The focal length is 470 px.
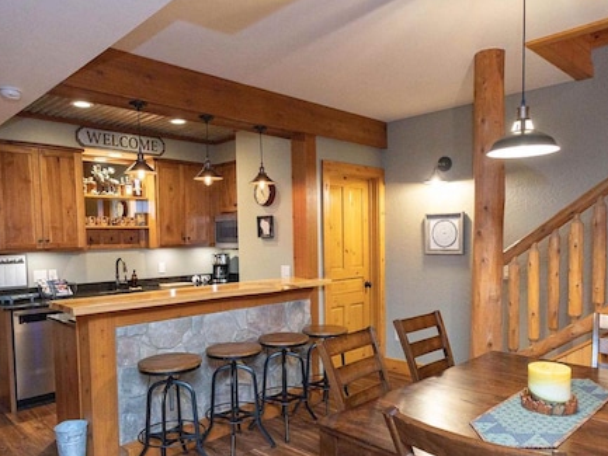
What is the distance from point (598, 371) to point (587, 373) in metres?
0.09

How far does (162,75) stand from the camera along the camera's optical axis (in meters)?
3.27

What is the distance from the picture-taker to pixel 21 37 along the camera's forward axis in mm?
2181

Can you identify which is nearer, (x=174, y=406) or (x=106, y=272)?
(x=174, y=406)

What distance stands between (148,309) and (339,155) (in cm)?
249

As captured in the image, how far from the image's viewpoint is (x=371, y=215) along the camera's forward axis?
17.2 feet

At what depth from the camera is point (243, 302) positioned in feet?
12.1

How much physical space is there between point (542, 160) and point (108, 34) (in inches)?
135

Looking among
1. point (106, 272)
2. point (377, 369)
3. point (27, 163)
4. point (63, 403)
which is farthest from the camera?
point (106, 272)

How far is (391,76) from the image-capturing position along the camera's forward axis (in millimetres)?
3672

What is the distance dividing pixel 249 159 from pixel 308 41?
85.1 inches

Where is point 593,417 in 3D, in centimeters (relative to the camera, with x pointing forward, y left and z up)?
(168, -103, -68)

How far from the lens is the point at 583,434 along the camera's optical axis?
60.5 inches

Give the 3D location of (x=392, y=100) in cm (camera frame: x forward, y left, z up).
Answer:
(431, -78, 112)

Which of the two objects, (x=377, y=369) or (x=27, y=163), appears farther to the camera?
(x=27, y=163)

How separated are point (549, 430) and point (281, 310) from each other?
2.64 metres

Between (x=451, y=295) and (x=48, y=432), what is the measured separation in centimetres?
372

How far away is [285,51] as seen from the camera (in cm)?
314

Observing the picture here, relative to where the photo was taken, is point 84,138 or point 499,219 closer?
point 499,219

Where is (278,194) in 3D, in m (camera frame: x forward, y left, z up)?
(4.77, 0.26, 0.33)

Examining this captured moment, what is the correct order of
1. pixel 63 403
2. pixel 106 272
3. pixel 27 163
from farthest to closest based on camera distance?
1. pixel 106 272
2. pixel 27 163
3. pixel 63 403

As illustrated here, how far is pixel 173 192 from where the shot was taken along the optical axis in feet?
19.0

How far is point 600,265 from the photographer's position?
2889 millimetres
